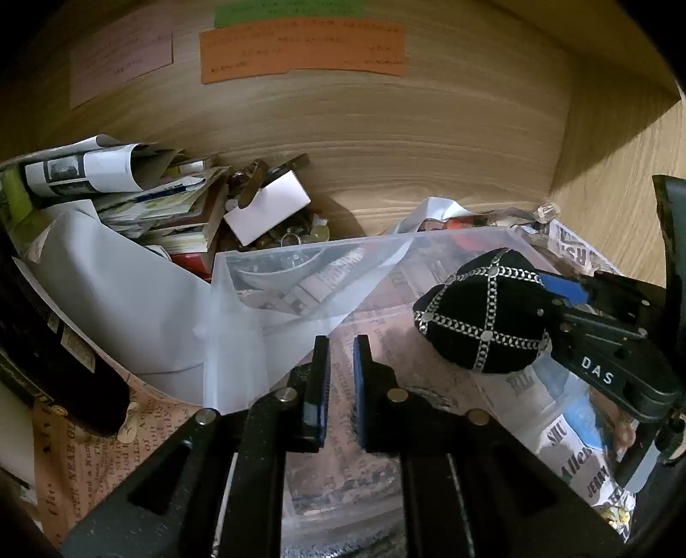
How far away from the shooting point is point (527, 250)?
0.647ft

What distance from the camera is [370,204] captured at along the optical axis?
1.041 ft

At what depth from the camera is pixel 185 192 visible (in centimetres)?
15.7

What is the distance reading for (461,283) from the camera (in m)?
0.187

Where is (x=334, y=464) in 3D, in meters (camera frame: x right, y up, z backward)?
(-0.006, -0.116, -0.134)

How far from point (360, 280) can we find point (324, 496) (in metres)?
0.185

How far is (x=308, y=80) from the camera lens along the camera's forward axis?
20.6cm

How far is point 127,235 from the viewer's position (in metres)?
0.139

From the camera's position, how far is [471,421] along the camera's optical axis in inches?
2.42

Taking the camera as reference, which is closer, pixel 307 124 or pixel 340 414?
pixel 340 414

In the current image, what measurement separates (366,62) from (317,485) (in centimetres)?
35.6

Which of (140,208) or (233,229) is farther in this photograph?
(233,229)

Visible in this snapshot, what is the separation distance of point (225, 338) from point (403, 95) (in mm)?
284

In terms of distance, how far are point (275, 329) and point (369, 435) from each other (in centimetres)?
15.7

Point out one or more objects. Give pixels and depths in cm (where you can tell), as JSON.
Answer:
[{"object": "clear plastic bin", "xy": [240, 266]}, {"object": "white sheet", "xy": [129, 301], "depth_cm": 14.0}, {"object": "wooden wall", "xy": [407, 137], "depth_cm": 26.8}, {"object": "white card", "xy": [268, 206], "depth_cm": 21.4}]

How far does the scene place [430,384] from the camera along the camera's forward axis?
0.178m

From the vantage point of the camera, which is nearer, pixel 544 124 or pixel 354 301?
pixel 354 301

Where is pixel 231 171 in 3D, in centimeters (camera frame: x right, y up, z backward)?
(-11.9, 11.3, -24.8)
